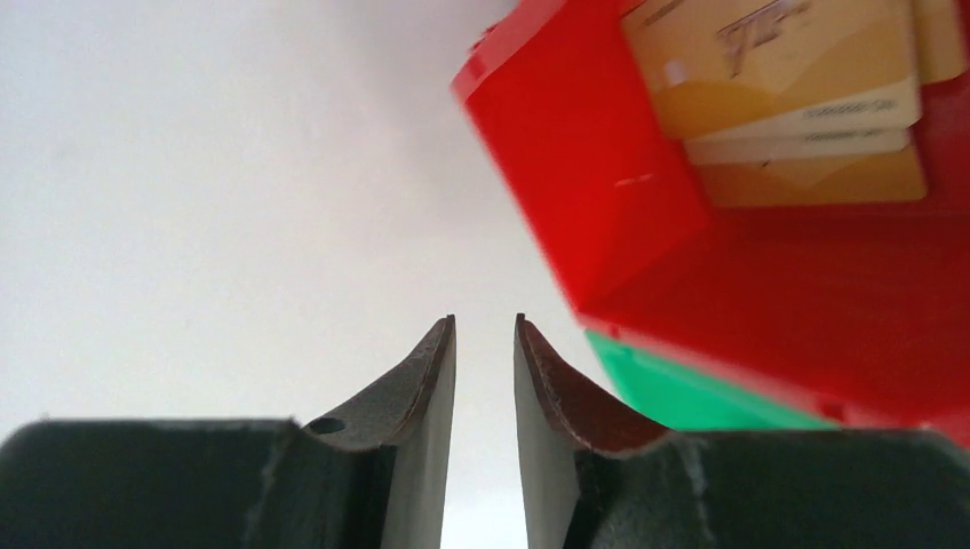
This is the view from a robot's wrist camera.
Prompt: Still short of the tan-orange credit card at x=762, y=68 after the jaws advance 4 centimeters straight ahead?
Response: yes

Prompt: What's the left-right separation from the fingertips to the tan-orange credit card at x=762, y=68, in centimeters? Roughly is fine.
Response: right by 9 centimeters

